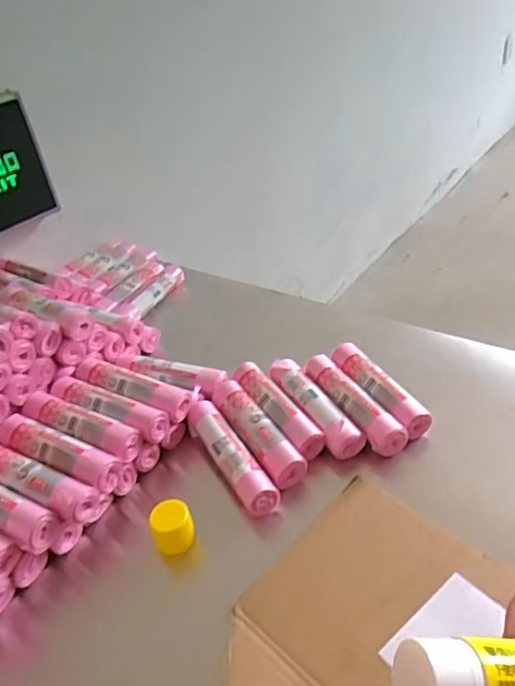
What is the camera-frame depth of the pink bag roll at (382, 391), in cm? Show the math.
Edge pixels: (340, 345), (426, 433)
Real span across the line of sight ≈ 11.4 cm
Span in pixels = √((426 - 340)² + (433 - 345)²) = 123 px
Focal length ≈ 530 px
Distance = focal length · real span / span in pixels = 530 · 11.4 / 123 = 49.1 cm
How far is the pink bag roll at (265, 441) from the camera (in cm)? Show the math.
Edge pixels: (221, 381), (298, 483)
Real span across the line of sight ≈ 11.2 cm
Span in pixels = √((298 - 221)² + (483 - 381)²) = 128 px
Distance = focal length · real span / span in pixels = 530 · 11.2 / 128 = 46.4 cm
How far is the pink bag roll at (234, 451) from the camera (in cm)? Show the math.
Edge pixels: (192, 406), (272, 513)
Real span across the line of sight ≈ 11.3 cm
Span in pixels = √((272 - 192)² + (513 - 406)²) = 134 px
Distance = focal length · real span / span in pixels = 530 · 11.3 / 134 = 44.7 cm
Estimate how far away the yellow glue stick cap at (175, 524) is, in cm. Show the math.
Edge pixels: (172, 498), (172, 557)
Real span across the line of sight ≈ 4.4 cm
Span in pixels = 557 - 498 = 59 px
Distance = focal length · real span / span in pixels = 530 · 4.4 / 59 = 39.5 cm
